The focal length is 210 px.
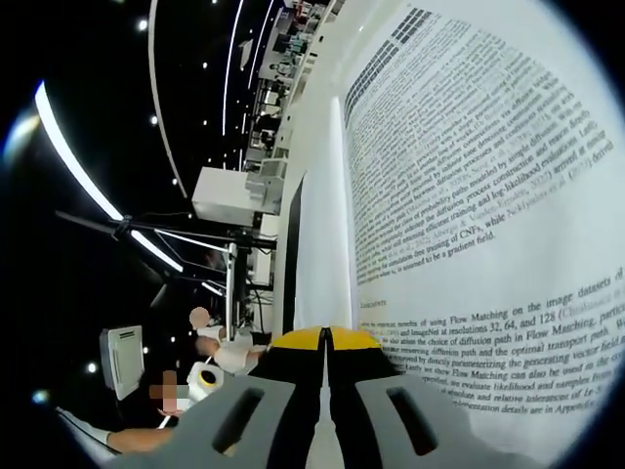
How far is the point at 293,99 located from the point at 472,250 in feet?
9.100

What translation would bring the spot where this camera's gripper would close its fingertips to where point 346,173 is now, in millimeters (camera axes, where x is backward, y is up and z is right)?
(-21, 110, 15)

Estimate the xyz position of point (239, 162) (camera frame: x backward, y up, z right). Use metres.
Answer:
(-4.974, 2.050, -2.176)

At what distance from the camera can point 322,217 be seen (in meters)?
0.197

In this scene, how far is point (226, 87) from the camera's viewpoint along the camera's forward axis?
3.694m

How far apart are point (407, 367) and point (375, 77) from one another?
0.175 meters

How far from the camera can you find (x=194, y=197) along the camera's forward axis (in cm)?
394.6

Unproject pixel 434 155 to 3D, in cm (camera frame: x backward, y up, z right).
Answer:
(-6.6, 3.2, 4.4)

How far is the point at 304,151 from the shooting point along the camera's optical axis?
0.418 meters

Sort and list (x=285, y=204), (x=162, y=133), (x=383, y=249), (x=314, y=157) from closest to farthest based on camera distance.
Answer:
1. (x=383, y=249)
2. (x=314, y=157)
3. (x=285, y=204)
4. (x=162, y=133)

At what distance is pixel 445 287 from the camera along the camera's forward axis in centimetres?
5.5

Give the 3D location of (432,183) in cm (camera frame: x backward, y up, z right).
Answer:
(-6.7, 2.1, 4.2)

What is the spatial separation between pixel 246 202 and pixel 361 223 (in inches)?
173.64

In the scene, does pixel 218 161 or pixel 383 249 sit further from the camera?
pixel 218 161

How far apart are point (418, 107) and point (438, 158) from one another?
0.033 m

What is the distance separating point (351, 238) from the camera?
0.418ft

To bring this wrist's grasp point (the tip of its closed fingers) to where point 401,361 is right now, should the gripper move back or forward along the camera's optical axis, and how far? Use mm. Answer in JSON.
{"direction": "back", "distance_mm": 59}

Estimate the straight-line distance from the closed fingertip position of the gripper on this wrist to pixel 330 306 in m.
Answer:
0.023

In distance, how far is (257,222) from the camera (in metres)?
4.594

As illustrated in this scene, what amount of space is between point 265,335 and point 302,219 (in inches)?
63.07

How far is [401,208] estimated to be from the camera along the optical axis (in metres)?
0.083

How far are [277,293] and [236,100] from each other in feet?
20.055

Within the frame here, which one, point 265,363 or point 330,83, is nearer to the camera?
point 265,363

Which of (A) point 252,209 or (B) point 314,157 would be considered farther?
(A) point 252,209

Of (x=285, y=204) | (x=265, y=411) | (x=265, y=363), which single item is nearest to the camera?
(x=265, y=411)

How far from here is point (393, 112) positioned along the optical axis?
0.094m

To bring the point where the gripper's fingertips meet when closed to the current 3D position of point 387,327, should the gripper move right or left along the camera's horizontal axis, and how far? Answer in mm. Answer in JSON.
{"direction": "right", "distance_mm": 25}
